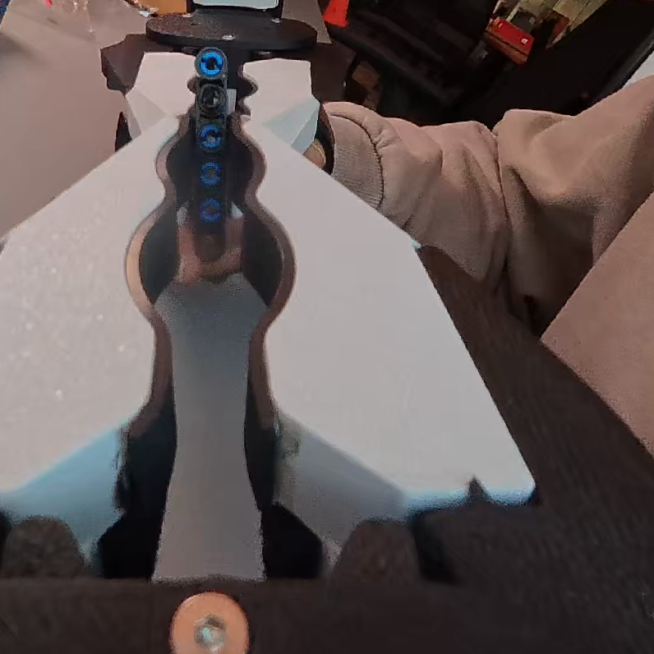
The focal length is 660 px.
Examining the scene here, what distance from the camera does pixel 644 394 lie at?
31.2 cm

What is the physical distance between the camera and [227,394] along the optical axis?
0.948 ft

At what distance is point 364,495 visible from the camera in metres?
0.072

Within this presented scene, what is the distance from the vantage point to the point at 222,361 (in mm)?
302

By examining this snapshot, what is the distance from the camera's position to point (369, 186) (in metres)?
0.367

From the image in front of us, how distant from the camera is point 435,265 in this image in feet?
0.316

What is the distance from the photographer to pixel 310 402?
77mm

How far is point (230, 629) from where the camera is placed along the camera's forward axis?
58 millimetres

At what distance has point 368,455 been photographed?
7.3cm
